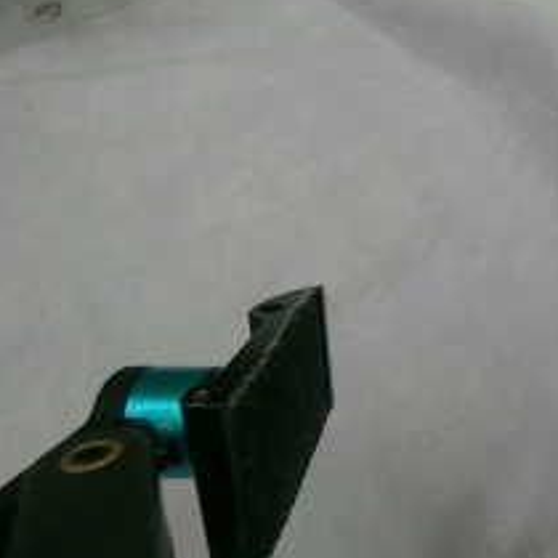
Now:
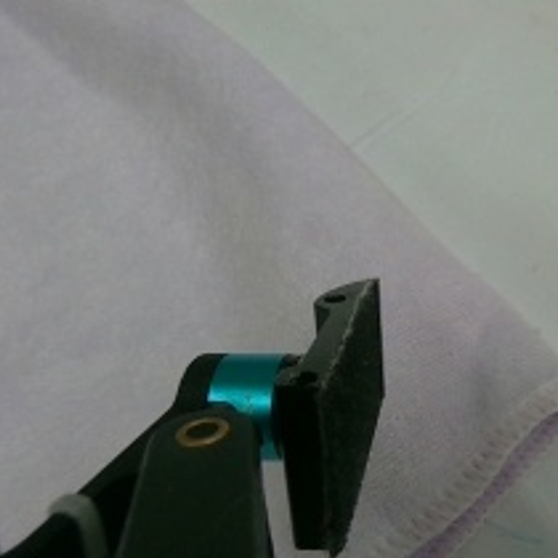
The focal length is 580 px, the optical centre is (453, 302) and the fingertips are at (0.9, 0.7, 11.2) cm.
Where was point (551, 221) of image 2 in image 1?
out of view
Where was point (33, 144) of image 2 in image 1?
[395, 105]
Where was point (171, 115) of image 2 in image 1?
[517, 87]
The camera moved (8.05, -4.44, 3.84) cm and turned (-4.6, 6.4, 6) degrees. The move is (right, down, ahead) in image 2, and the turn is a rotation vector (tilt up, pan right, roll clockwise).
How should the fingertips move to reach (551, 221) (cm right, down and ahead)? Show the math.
In image 1: out of view, so can't triangulate
Depth by eye ≈ 16.8 cm
Right of the camera = (x - centre x) * depth / focal length = (551 - 453) * 16.8 / 580 = 2.8 cm
Down from the camera = (y - centre y) * depth / focal length = (221 - 302) * 16.8 / 580 = -2.3 cm
Offset = (right, down, depth) - fingertips = (2.8, -2.3, 16.8) - (0.9, 0.7, 11.2) = (1.9, -3.0, 5.6) cm
If I closed now, would that point be between the fingertips? no
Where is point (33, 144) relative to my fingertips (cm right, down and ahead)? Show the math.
In image 1: (395, 105)
Lens distortion: small
Without the rotation = (395, 105) rotated by (4.6, -6.4, -6) degrees = (302, 58)
Parallax in x = 302 - 33 = 269 px
Pixels from centre = 302 - 453 = -151 px
Depth = (focal length * move right - pixels from centre * move ahead) / parallax = (580 * 8.05 - (-151) * 3.84) / 269 = (4669 - (-579.84)) / 269 = 5248.84 / 269 = 19.5 cm
Right of the camera ≈ -14.3 cm
Down from the camera ≈ -5.4 cm
Offset = (right, down, depth) - fingertips = (-14.3, -5.4, 19.5) - (0.9, 0.7, 11.2) = (-15.2, -6.1, 8.3) cm
If I closed now, would that point be between the fingertips? no
